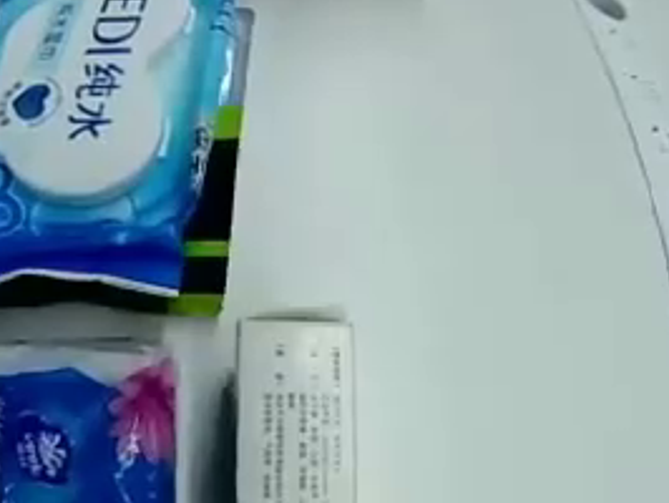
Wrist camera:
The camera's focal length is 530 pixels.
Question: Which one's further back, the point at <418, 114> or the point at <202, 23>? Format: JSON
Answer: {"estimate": "point at <418, 114>"}

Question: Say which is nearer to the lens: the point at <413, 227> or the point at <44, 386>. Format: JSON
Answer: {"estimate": "point at <44, 386>"}

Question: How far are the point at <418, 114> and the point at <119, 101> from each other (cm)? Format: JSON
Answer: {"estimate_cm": 13.0}

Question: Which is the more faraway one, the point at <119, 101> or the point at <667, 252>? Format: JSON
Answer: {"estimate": "point at <667, 252>"}

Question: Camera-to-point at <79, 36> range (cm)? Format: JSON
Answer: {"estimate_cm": 17.6}

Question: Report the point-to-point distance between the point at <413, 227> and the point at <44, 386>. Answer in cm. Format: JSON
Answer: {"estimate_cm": 14.8}

